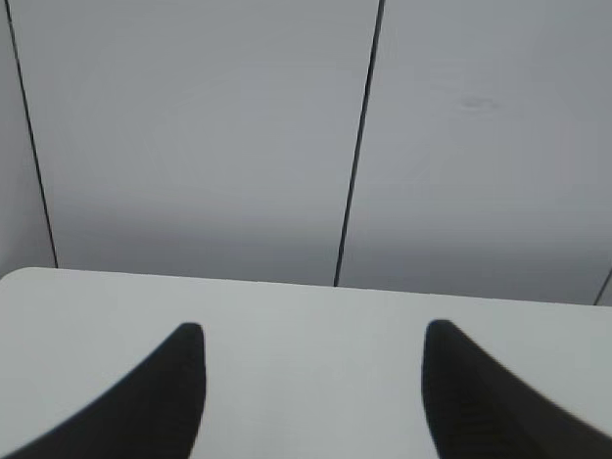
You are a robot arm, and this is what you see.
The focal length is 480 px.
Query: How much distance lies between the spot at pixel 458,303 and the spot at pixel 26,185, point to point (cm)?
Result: About 49.2 centimetres.
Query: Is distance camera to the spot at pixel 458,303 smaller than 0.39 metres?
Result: no
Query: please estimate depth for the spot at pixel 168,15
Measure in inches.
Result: It's 17.8 inches away.
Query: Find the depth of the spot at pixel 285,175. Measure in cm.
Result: 54.6 centimetres from the camera.
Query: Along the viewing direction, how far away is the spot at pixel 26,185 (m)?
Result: The depth is 0.538 metres.
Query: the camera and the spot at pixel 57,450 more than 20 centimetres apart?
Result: no
